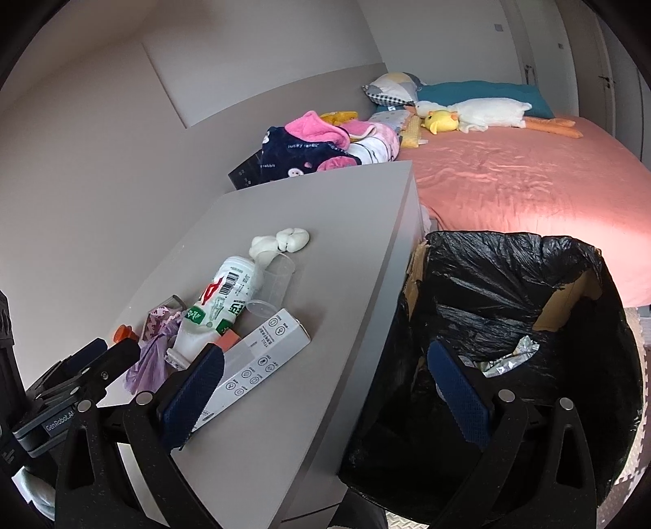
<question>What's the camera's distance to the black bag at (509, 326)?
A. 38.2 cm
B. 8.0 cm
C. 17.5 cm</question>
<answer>A. 38.2 cm</answer>
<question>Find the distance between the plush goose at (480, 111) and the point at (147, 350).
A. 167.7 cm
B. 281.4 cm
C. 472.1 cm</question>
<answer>A. 167.7 cm</answer>
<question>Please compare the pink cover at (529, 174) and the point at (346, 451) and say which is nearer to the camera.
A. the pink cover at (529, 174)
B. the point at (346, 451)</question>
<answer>B. the point at (346, 451)</answer>
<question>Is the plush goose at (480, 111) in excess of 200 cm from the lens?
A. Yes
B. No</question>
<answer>B. No</answer>
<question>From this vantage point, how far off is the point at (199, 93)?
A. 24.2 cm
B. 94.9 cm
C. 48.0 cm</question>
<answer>C. 48.0 cm</answer>
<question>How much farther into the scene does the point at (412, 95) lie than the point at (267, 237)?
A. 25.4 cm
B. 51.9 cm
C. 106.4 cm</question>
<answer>C. 106.4 cm</answer>
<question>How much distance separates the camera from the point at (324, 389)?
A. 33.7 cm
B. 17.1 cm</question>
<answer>B. 17.1 cm</answer>
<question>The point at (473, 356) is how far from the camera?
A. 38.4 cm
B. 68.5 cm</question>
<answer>A. 38.4 cm</answer>
